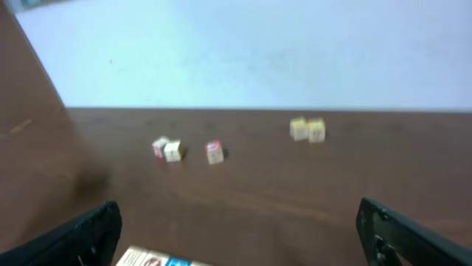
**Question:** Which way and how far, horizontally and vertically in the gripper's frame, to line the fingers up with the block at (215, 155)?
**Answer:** Left 3.8 centimetres; down 16.5 centimetres.

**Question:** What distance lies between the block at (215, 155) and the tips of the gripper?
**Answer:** Approximately 37.5 centimetres.

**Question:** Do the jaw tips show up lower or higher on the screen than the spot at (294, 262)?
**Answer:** Higher.

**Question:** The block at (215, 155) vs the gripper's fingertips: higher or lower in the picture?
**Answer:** Higher.

